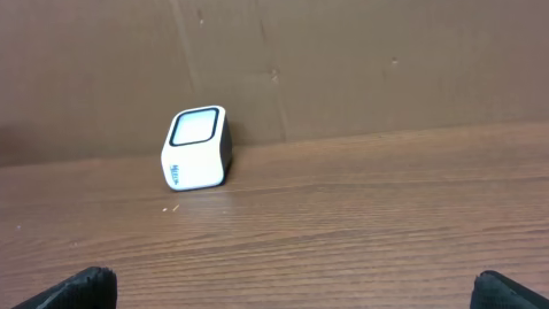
**distance from the brown cardboard wall near 391,38 to the spot at pixel 213,155, in centimeters? Answer in a sentence.**
The distance from the brown cardboard wall near 391,38 to the spot at pixel 213,155 is 31.1 centimetres.

**Depth reading at the spot at pixel 185,71, in centimeters? Answer in a sentence.**
The distance from the camera to the spot at pixel 185,71 is 65.2 centimetres.

**How far does the brown cardboard wall near 391,38 lie from the point of view of this shot, in centimeters? Answer in a sentence.**
The camera sees the brown cardboard wall near 391,38 at a depth of 53.9 centimetres.

**What distance is the spot at pixel 464,74 from the camera at, in centimeters? Answer in a sentence.**
The spot at pixel 464,74 appears at a camera distance of 53.5 centimetres.

